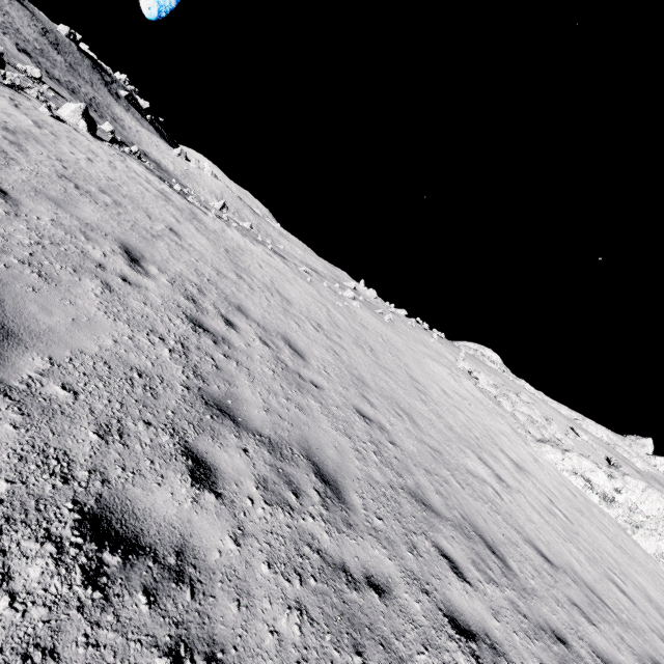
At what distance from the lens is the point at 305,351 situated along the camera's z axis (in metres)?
8.79

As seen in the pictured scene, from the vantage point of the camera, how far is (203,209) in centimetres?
1802

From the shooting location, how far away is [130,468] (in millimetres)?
2840

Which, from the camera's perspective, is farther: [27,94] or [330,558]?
[27,94]

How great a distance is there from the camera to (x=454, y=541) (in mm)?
5672

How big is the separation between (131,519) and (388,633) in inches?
105

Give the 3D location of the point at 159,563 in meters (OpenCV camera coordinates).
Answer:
(-1.24, 1.66, 2.38)

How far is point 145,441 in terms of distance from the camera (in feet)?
10.4

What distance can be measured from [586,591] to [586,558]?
2.41 metres

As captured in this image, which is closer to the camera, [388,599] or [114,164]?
[388,599]

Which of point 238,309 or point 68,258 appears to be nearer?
point 68,258

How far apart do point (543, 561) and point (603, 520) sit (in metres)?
9.72

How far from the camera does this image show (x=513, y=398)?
20922mm

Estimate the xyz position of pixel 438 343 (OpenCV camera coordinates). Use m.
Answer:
(7.78, 0.87, 24.28)

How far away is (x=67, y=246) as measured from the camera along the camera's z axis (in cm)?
539

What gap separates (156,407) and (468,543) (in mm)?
5749

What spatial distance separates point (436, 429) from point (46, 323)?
10009 millimetres

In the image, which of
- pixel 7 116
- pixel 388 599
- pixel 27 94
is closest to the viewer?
pixel 388 599

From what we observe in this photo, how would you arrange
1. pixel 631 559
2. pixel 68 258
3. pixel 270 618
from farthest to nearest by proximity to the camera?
1. pixel 631 559
2. pixel 68 258
3. pixel 270 618

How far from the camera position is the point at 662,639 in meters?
8.27

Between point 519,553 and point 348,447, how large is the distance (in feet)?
15.2

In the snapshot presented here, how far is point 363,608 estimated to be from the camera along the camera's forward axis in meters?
3.29

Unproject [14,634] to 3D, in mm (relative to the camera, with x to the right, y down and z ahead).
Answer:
(-1596, 1518, 1666)
